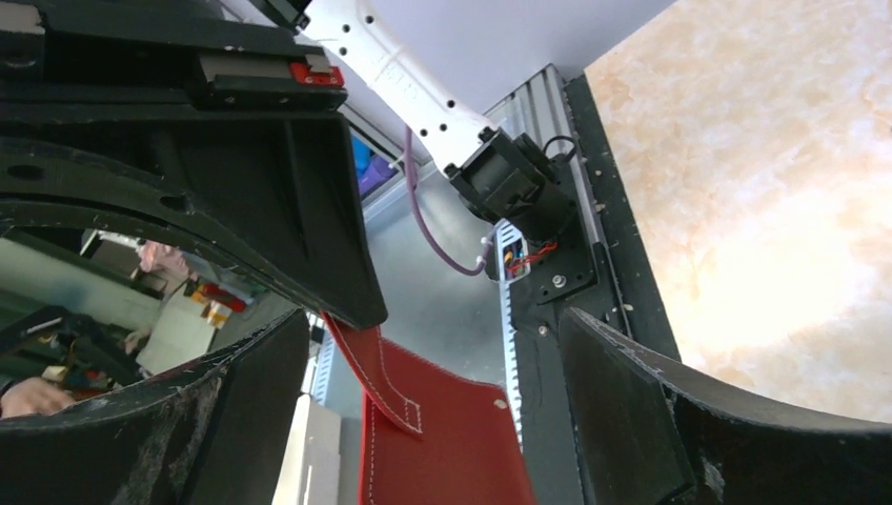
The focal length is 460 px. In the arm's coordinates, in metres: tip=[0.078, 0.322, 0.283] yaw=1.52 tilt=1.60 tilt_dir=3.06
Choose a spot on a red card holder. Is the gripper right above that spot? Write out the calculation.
Red card holder: at (441, 449)
Going straight down, the gripper lands at: (712, 492)
Error right in the image ≈ -0.042 m
Error up in the image ≈ -0.019 m (as if seen from straight overhead; perspective puts the point's pixel above the landing spot)
Image right, in the arm's axes = (cos(yaw), sin(yaw)) = (cos(1.52), sin(1.52)) = (0.051, 0.999)
Image up, in the arm's axes = (-sin(yaw), cos(yaw)) = (-0.999, 0.051)
Move = error right × image right + error up × image up = -0.042 × (0.051, 0.999) + (-0.019) × (-0.999, 0.051) = (0.017, -0.043) m
Goal = tip + move = (0.078, 0.322) + (0.017, -0.043) = (0.095, 0.279) m
Length of the move = √(0.017² + (-0.043)²) = 0.046 m
Lined up (within 0.02 m)? 0.046 ≥ 0.02, so no
